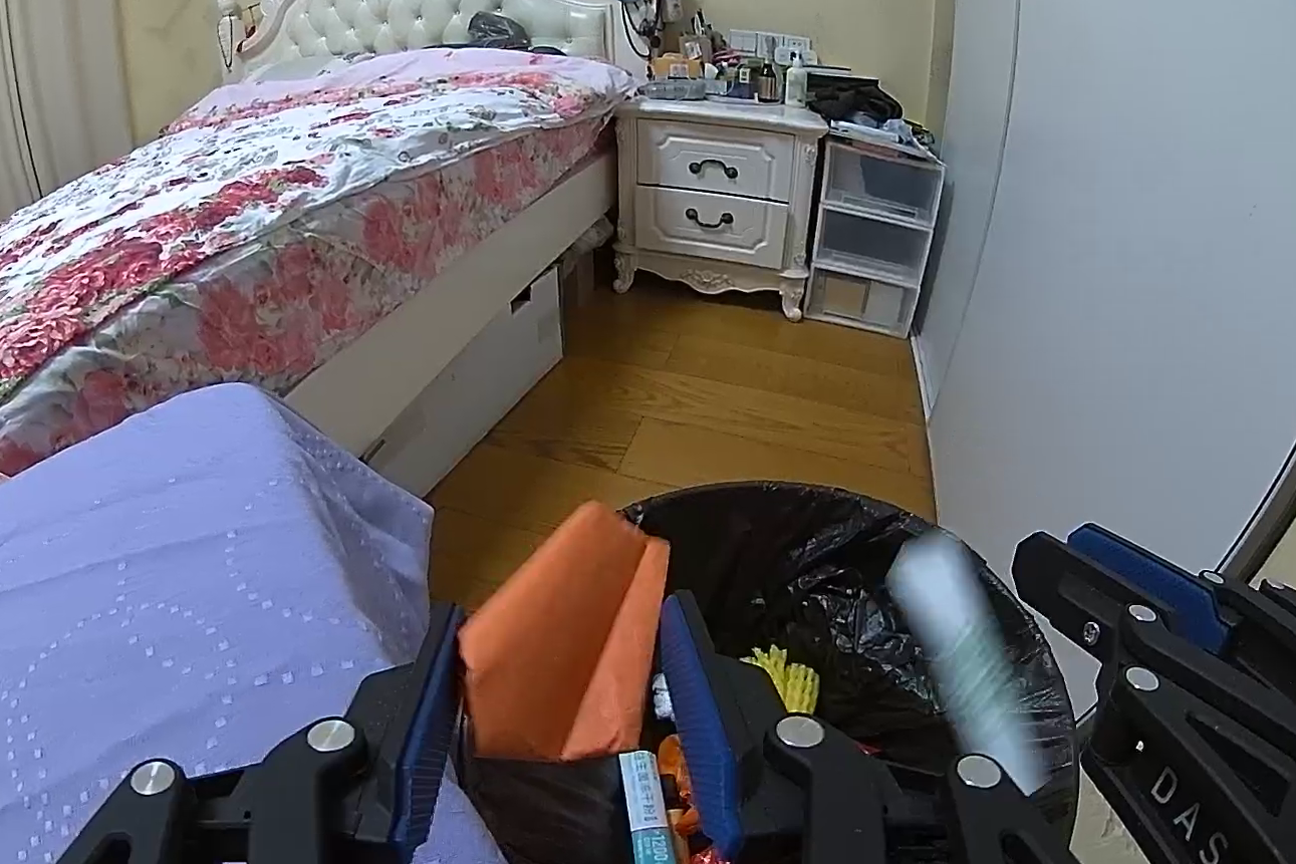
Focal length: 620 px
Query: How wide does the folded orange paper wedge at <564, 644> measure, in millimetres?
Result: 36 millimetres
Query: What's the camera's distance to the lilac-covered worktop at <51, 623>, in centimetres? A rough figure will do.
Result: 17 centimetres
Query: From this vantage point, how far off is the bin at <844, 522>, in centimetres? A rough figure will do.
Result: 30 centimetres
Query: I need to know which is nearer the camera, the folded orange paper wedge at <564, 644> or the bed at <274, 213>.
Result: the folded orange paper wedge
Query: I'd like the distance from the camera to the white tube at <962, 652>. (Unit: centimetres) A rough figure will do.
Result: 25 centimetres
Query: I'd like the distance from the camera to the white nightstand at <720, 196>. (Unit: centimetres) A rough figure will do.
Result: 143 centimetres
